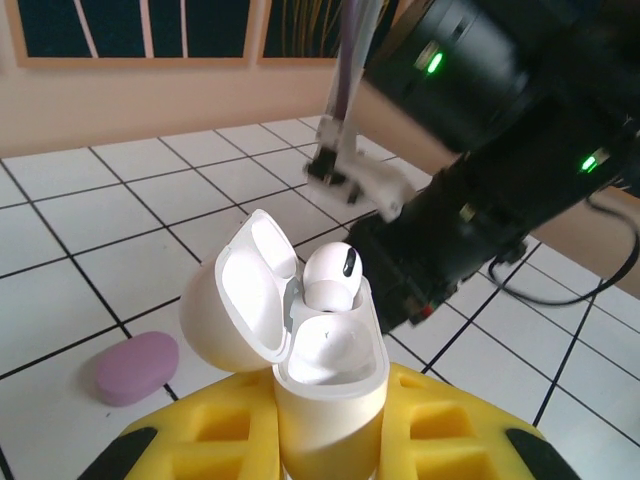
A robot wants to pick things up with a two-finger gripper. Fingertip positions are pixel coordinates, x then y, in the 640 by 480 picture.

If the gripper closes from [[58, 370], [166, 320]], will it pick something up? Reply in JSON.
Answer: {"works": false, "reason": "misses"}

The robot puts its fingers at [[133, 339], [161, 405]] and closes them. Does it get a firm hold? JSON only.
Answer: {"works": true}

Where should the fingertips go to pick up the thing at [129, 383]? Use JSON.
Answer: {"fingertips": [[81, 409], [190, 348]]}

